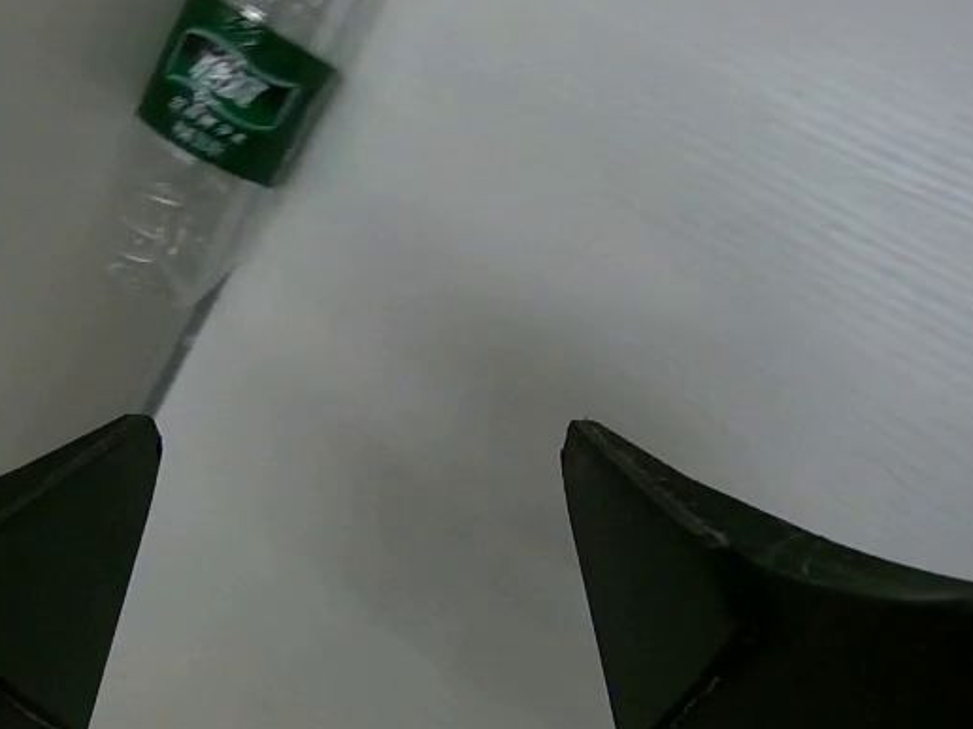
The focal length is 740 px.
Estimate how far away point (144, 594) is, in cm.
36.7
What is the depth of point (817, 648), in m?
0.06
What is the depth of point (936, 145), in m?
0.22
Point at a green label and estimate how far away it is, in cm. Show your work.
Location: (221, 95)
Edges: (163, 52), (305, 133)
Apparent span = √((305 - 163)² + (133 - 52)²) = 163 px
Real span ≈ 6.1 cm
Distance from the camera = focal length · real span / apparent span = 740 · 6.1 / 163 = 27.7 cm
